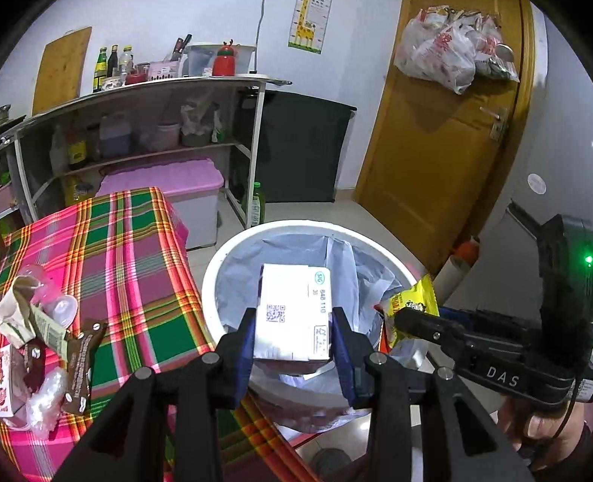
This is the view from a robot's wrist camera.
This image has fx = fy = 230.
Operator: how far between pixel (122, 314) and the white drink carton near (294, 311)
If something is missing from the image, reply 'can't see it'.
Robot: Estimated: 17.2 cm.
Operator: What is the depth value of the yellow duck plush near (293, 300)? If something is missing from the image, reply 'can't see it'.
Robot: can't see it
Operator: What's the depth of the wrapper near (413, 302) in this frame? If something is missing from the image, reply 'can't see it'.
Robot: The camera is 16.2 cm from the wrapper near (413, 302).
Operator: If I'm looking through this camera, how far away is pixel (107, 146)?
Robot: 72.4 cm from the camera.
